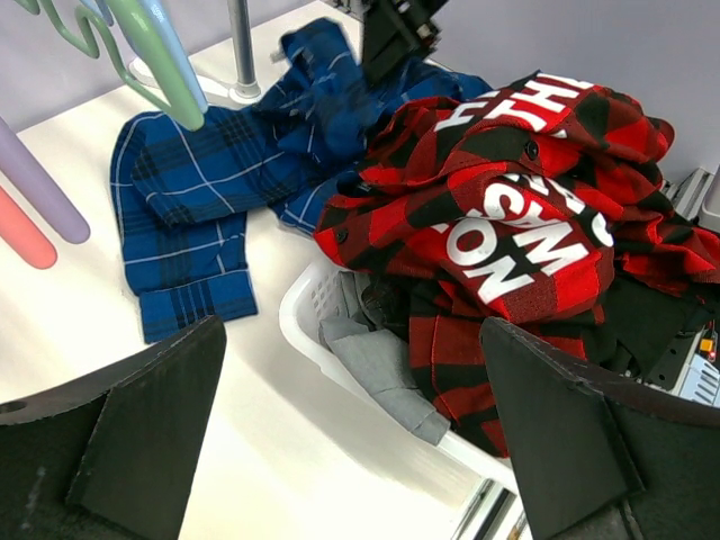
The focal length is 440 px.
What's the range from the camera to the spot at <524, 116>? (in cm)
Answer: Depth: 28.0 centimetres.
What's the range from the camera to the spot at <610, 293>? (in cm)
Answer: Depth: 35.5 centimetres.
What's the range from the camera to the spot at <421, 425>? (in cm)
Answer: Depth: 30.1 centimetres.
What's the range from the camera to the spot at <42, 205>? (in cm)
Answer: Depth: 16.0 centimetres.
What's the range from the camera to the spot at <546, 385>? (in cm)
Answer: Depth: 10.1 centimetres.
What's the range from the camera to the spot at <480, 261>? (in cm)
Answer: Depth: 30.9 centimetres.
